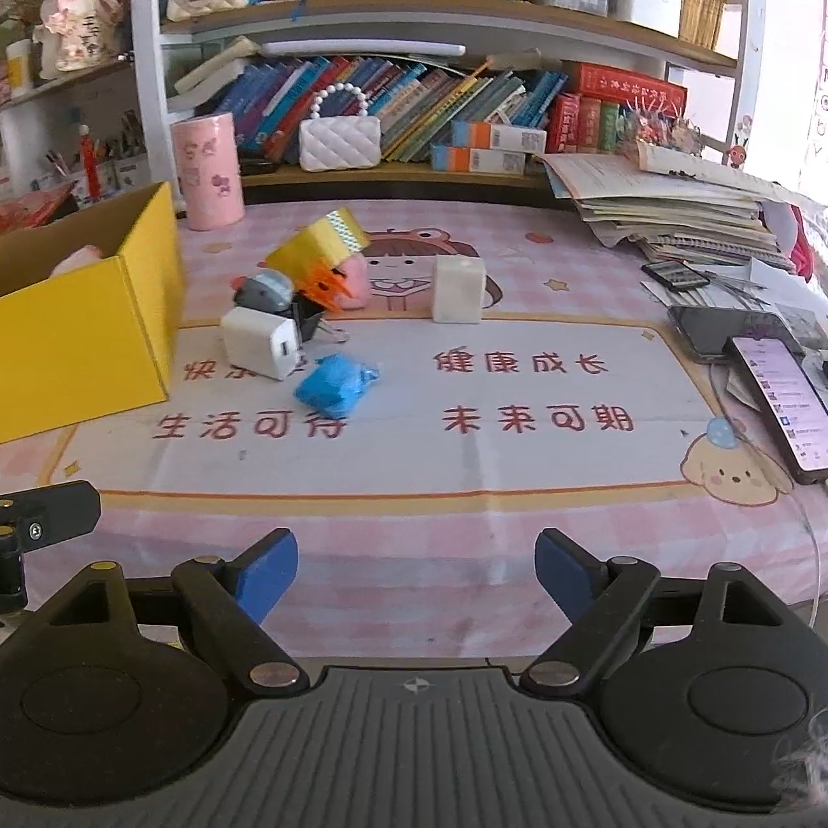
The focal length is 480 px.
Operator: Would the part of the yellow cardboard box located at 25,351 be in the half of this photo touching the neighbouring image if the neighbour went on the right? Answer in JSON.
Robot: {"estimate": "no"}
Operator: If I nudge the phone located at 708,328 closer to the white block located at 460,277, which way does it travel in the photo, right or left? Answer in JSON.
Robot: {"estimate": "left"}
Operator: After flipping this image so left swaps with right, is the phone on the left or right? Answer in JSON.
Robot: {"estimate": "left"}
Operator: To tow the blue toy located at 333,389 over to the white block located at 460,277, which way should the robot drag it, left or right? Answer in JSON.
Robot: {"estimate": "right"}
